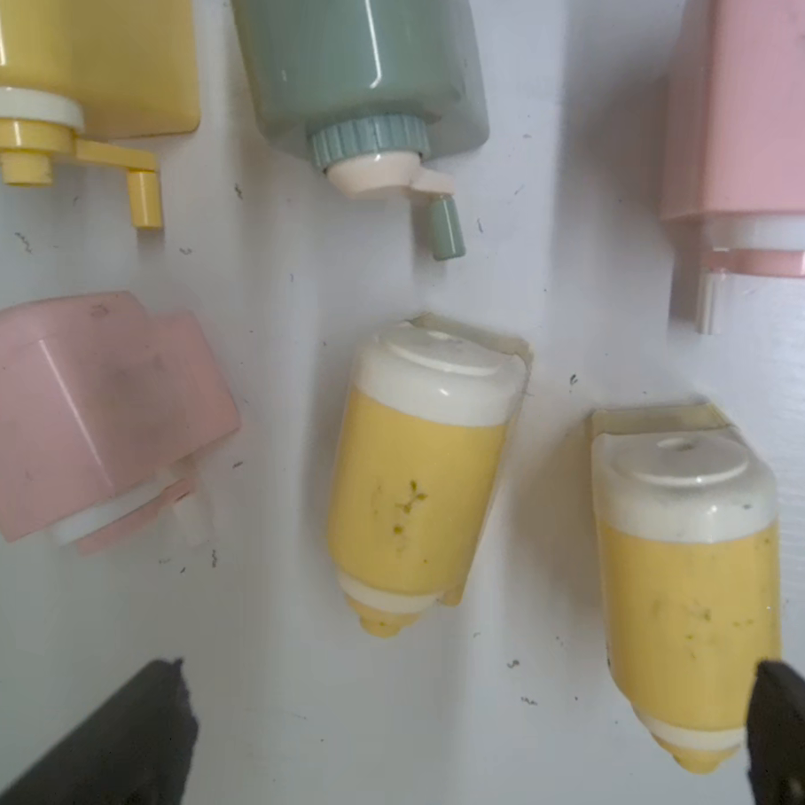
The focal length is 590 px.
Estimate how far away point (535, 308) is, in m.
0.222
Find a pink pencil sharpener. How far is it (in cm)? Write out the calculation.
Location: (82, 396)
Opposite edges: (31, 302), (148, 522)
Span in the image = √((148 - 31)² + (522 - 302)²) = 249 px
True span ≈ 7.5 cm
Depth = focal length · true span / span in the image = 590 · 7.5 / 249 = 17.8 cm
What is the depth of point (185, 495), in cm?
24.5
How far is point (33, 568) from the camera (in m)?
0.289
